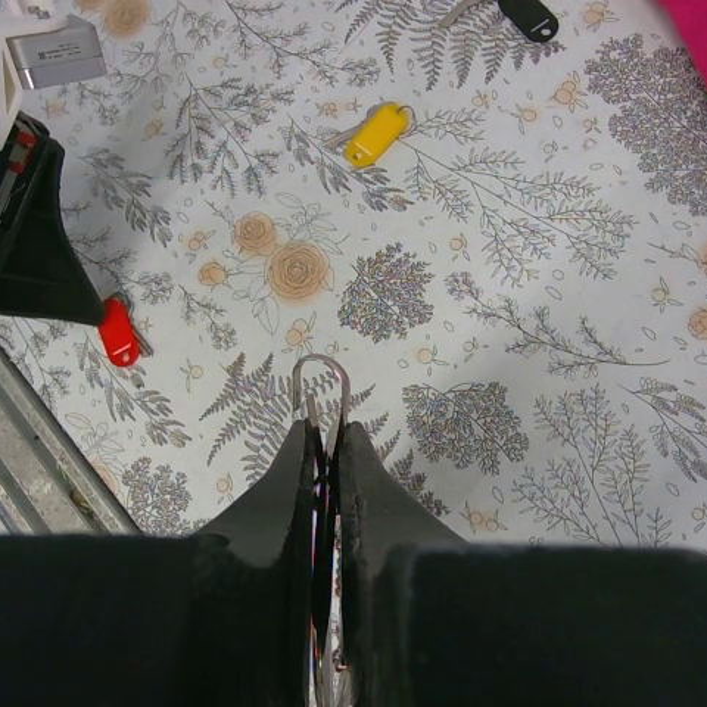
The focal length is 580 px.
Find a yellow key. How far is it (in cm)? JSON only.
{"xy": [385, 125], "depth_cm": 37.1}
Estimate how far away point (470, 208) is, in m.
0.354
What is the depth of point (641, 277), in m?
0.326
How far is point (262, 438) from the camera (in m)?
0.349
